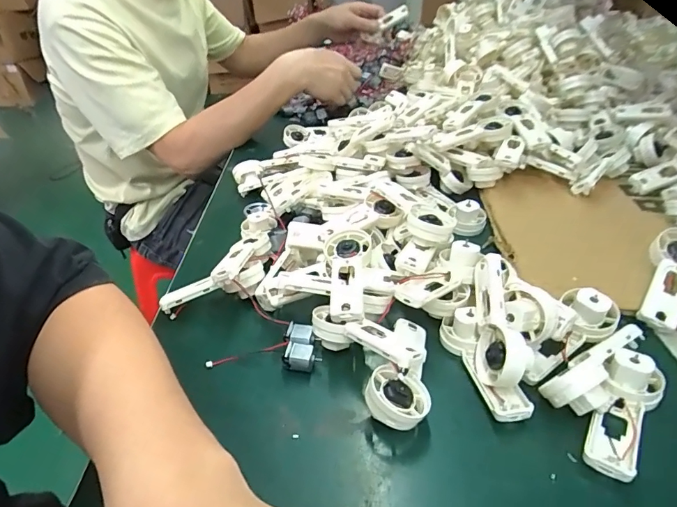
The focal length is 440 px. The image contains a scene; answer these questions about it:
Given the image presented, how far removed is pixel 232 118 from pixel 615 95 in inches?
20.45

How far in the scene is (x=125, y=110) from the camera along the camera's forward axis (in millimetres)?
660

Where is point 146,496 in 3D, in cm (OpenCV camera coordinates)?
(-7.2, 9.0, 16.0)

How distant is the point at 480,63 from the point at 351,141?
0.922 feet

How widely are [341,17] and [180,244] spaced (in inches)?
21.06

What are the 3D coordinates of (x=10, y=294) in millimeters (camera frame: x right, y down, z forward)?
(-184, 23, 236)

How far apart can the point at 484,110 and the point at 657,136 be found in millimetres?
195

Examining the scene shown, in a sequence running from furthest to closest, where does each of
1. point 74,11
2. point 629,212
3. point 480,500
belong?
1. point 74,11
2. point 629,212
3. point 480,500

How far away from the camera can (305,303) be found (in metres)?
0.376

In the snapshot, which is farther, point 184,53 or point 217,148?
point 184,53

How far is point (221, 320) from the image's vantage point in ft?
1.254

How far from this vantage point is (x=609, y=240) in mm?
491

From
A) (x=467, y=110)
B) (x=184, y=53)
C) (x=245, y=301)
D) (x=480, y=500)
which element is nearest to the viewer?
(x=480, y=500)

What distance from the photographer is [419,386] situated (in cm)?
29.0

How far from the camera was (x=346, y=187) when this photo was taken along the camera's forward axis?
48.0 centimetres

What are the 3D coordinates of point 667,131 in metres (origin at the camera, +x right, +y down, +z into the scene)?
(0.371, -0.139, 0.530)

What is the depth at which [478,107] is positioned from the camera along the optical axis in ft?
1.738

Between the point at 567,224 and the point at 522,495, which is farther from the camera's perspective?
the point at 567,224

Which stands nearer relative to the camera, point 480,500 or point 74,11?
point 480,500

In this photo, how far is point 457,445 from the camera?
0.914ft

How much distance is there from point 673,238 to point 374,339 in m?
0.259

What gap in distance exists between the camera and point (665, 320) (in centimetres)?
33.8

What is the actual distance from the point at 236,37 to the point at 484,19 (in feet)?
1.807
